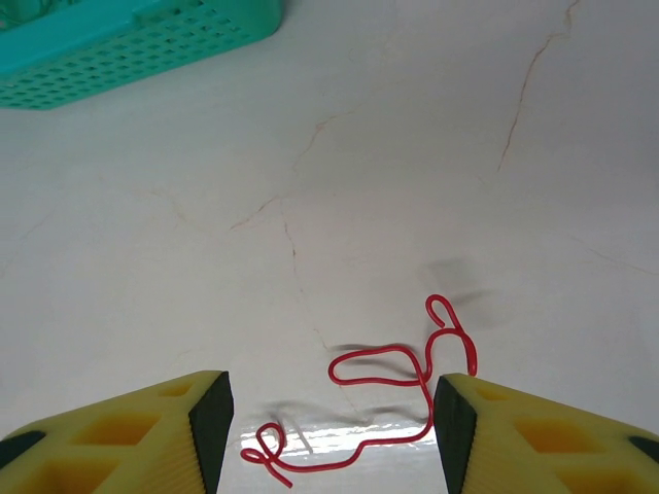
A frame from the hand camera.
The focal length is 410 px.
How far the fingers are from the teal basket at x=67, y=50?
Answer: about 16.9 centimeters
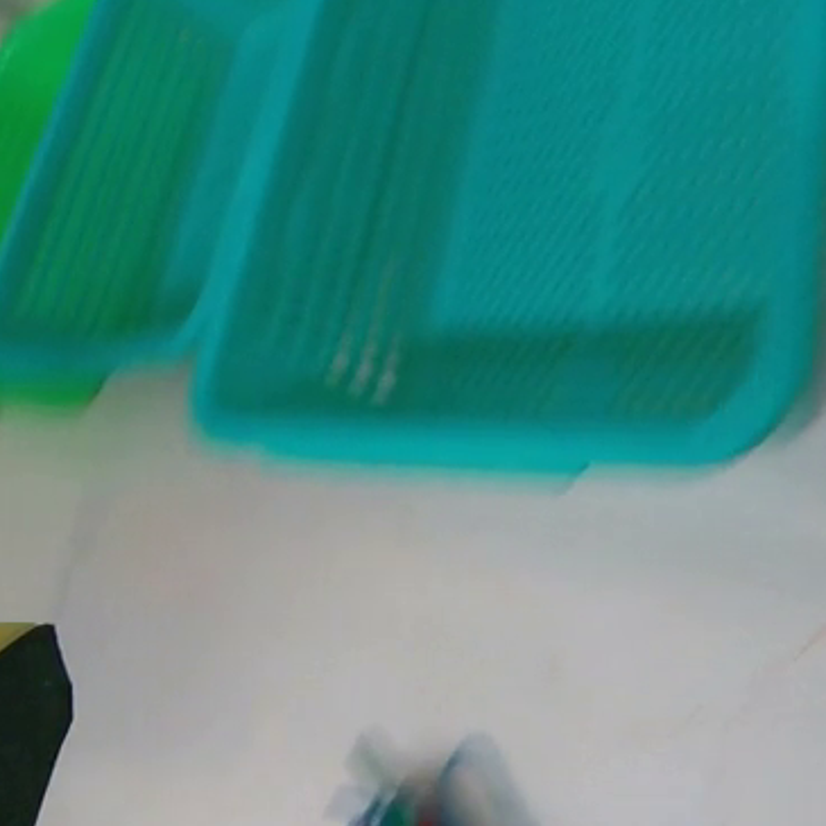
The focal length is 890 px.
How far the fingers are from the teal basket at x=526, y=227?
Answer: about 35.0 centimeters
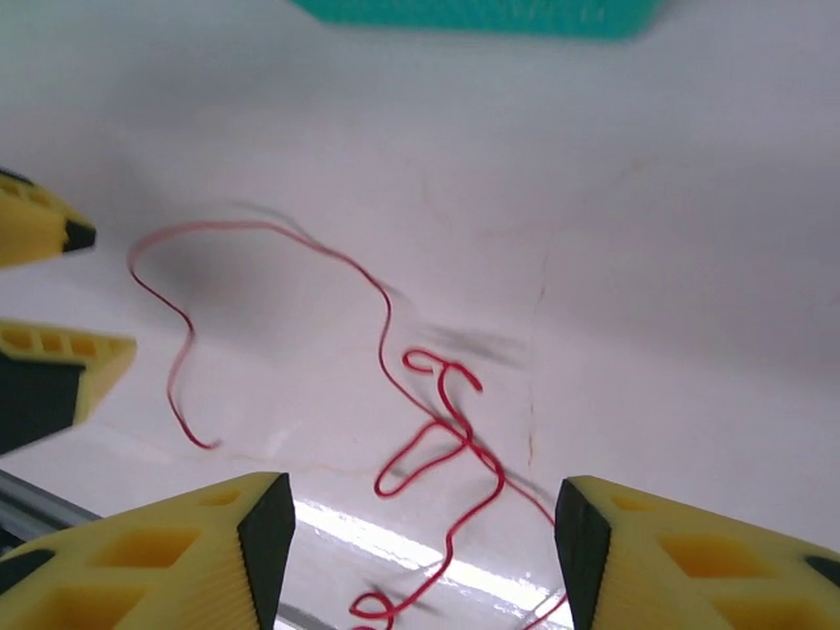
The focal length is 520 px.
How far the fingers are from the teal basket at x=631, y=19?
Answer: about 23.6 centimeters
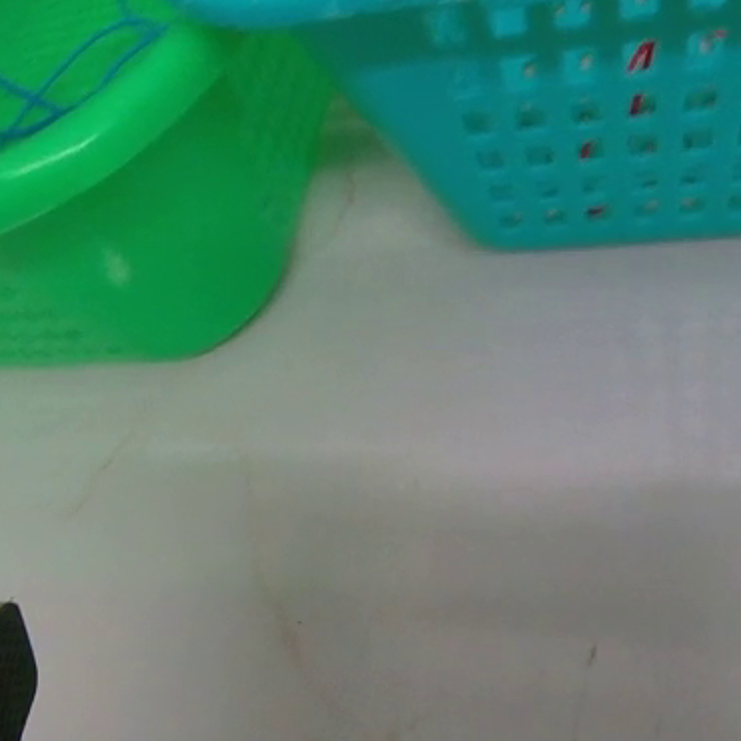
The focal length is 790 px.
How far the fingers are from the teal basket at x=728, y=50?
Answer: about 10.5 centimeters
